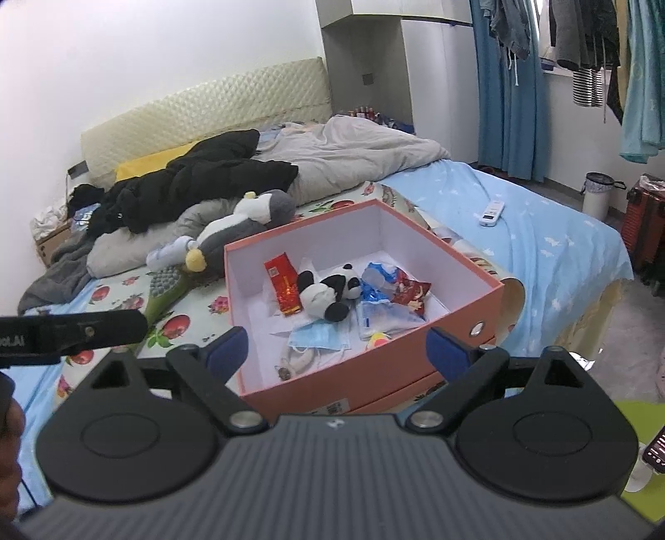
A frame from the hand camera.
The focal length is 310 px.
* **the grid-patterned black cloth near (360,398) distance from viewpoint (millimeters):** not in frame
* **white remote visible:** yes
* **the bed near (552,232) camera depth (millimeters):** 585
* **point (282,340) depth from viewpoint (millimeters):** 472
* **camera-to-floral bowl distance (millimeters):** can't see any floral bowl
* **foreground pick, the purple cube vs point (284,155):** not in view
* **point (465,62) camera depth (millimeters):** 1903
